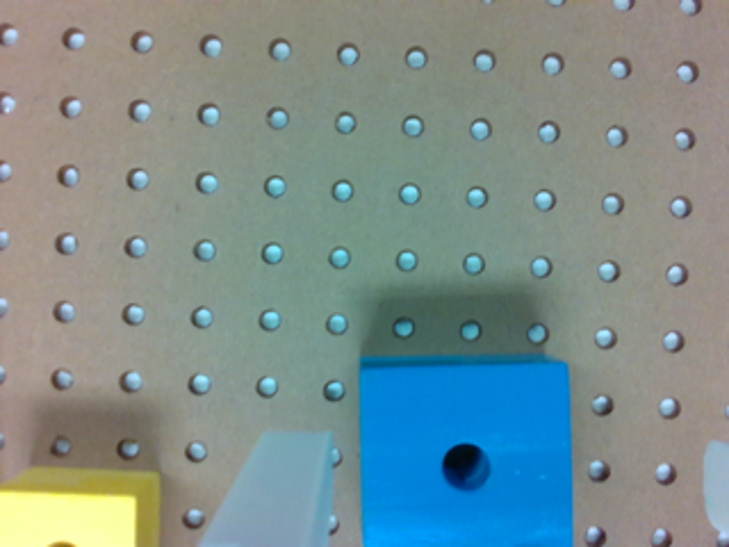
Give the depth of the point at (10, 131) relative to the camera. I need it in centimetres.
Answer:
The depth of the point at (10, 131) is 26.0 centimetres.
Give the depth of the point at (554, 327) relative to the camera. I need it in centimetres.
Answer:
The depth of the point at (554, 327) is 26.3 centimetres.
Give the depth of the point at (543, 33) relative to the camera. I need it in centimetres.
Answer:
The depth of the point at (543, 33) is 26.1 centimetres.
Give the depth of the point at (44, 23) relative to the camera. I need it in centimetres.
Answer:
The depth of the point at (44, 23) is 26.0 centimetres.
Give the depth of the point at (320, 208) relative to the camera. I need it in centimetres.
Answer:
The depth of the point at (320, 208) is 26.1 centimetres.
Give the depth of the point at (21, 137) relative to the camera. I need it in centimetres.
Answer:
The depth of the point at (21, 137) is 26.0 centimetres.
